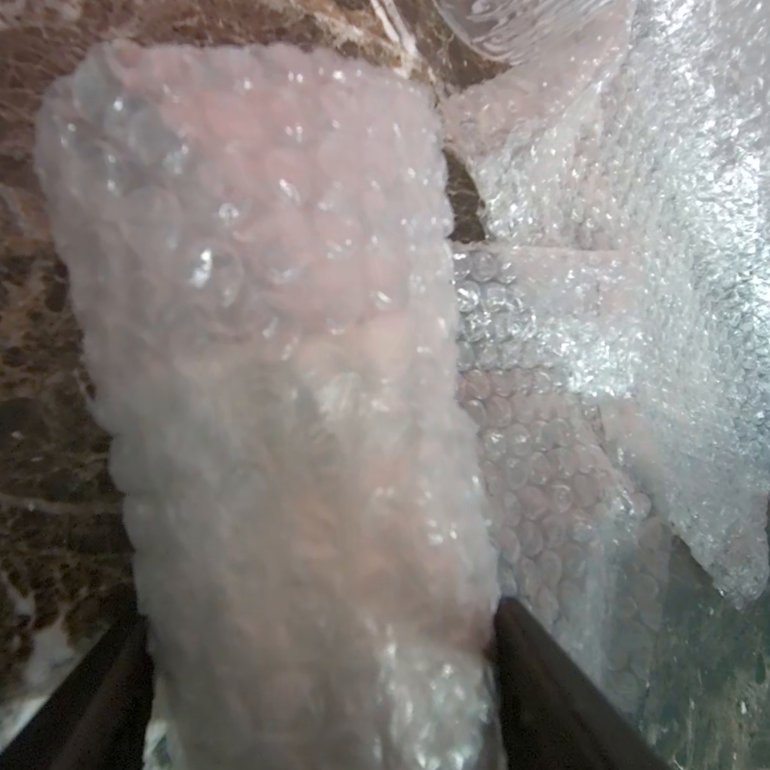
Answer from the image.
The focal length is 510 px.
Question: gripper has to go right for the bubble wrap roll near (244, 174)? Write 1 for yes and 0 for no.
Answer: 0

